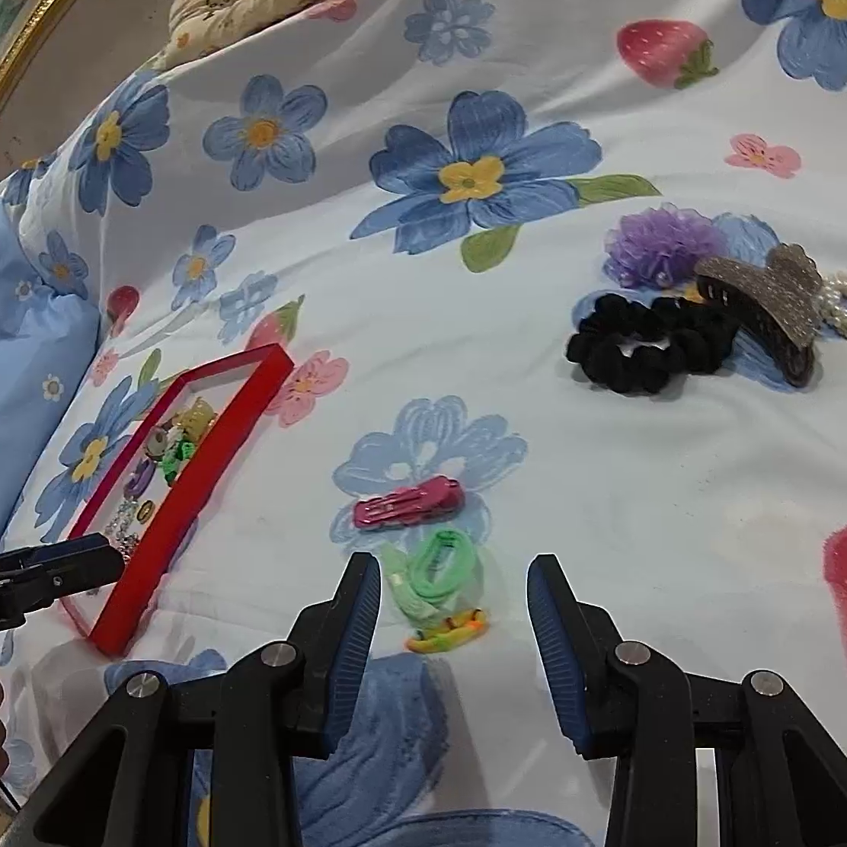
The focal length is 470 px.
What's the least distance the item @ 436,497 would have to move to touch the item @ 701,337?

About 83 mm.

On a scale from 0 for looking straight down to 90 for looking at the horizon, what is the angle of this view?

About 49°.

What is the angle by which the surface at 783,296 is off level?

About 12°.

